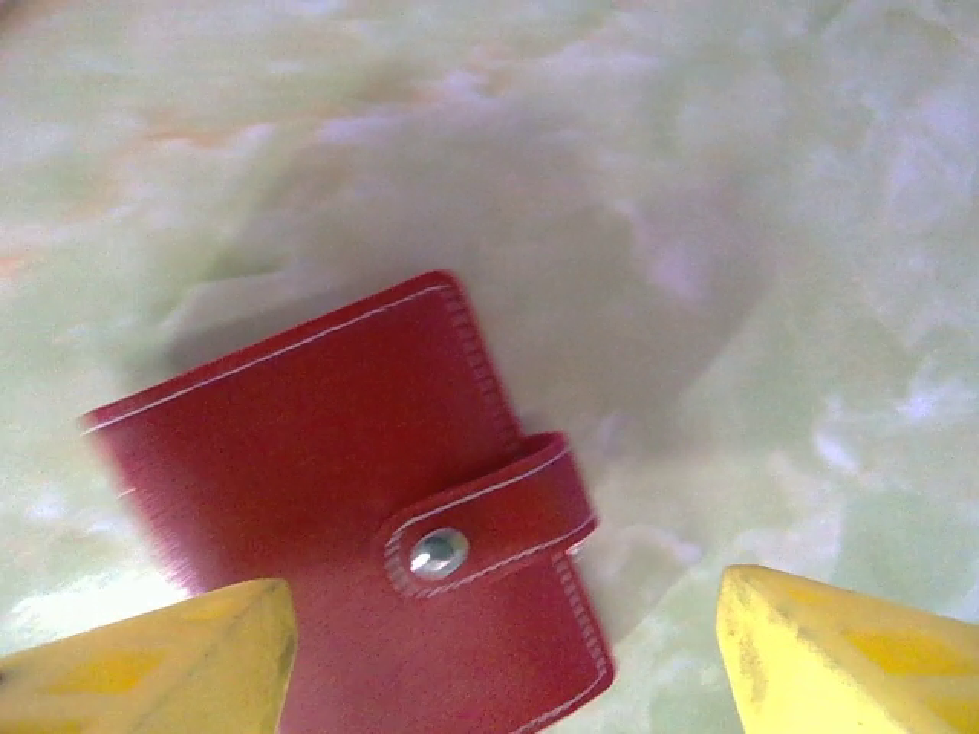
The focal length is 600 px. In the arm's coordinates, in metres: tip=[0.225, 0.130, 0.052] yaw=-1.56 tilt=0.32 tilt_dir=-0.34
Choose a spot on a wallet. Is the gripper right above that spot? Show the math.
Wallet: at (335, 490)
Where the gripper would land: (488, 530)
Error right in the picture ≈ -0.030 m
Error up in the picture ≈ 0.009 m
Picture right, in the arm's axes = (cos(yaw), sin(yaw)) = (cos(-1.56), sin(-1.56)) = (0.011, -1.000)
Picture up, in the arm's axes = (-sin(yaw), cos(yaw)) = (1.000, 0.011)
Move = error right × picture right + error up × picture up = -0.030 × (0.011, -1.000) + 0.009 × (1.000, 0.011) = (0.009, 0.030) m
New position = tip + move = (0.225, 0.130) + (0.009, 0.030) = (0.234, 0.160) m
Length of the move = √(0.009² + 0.030²) = 0.031 m
Lined up (within 0.02 m)? 0.031 ≥ 0.02, so no
